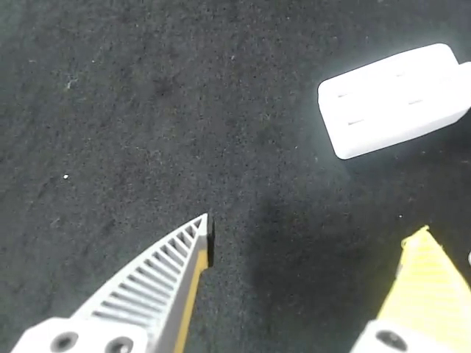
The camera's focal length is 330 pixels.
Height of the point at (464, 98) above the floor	0.8 in
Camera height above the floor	5.8 in
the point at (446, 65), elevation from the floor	0.8 in
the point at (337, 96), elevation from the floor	0.8 in
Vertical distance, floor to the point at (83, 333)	3.1 in
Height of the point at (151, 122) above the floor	0.0 in
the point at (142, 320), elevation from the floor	2.6 in
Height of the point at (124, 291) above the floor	2.4 in
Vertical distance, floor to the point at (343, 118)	0.8 in
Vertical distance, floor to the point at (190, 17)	0.0 in
